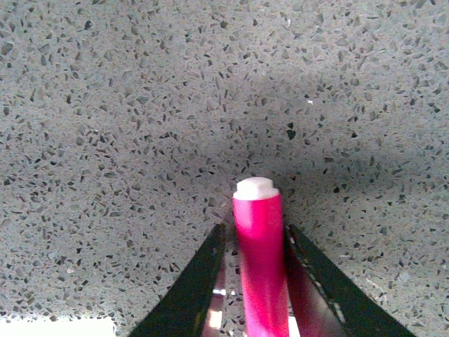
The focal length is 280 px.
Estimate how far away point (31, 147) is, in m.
0.102
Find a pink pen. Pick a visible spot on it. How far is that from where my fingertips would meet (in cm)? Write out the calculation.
Where the fingertips would meet: pixel (246, 234), depth ~ 10.0 cm
Pink pen: pixel (256, 201), depth ~ 8.5 cm
Ahead = object depth - fingertip depth = 8.5 - 10.0 = -1.5 cm
Right of the fingertips ~ 0.2 cm
Down from the fingertips ~ -1.3 cm
Distance = sqrt(ahead**2 + right**2 + down**2) = sqrt((-1.5)**2 + 0.2**2 + (-1.3)**2) = 2.0 cm
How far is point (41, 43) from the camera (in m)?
0.099
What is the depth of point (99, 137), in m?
0.101
